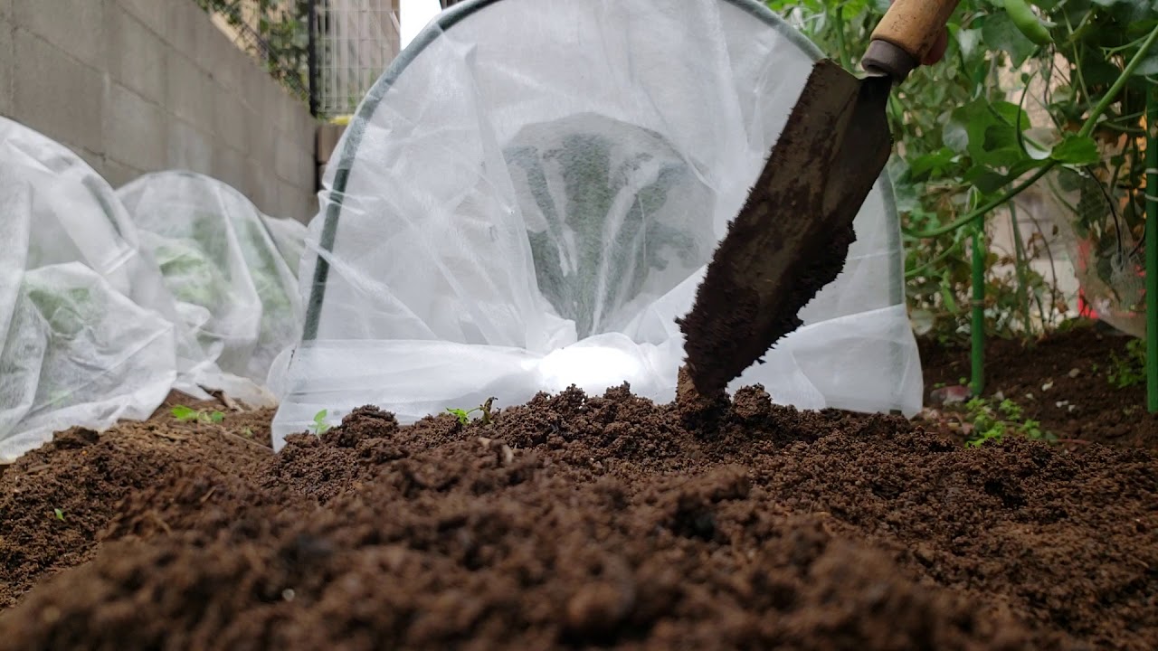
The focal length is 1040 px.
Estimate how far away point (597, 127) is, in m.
0.914
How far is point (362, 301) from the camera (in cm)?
87.9
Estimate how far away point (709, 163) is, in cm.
89.4
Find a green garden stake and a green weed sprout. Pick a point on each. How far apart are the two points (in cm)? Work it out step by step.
Green garden stake: pixel (979, 313), depth ≈ 117.2 cm
Green weed sprout: pixel (1001, 421), depth ≈ 105.8 cm
Offset in the image plane ≈ 11.4 cm
Depth offset = 117.2 - 105.8 = 11.4 cm
Distance = √(offset in the image plane² + depth offset²) = √(11.4² + 11.4²) = 16.1 cm
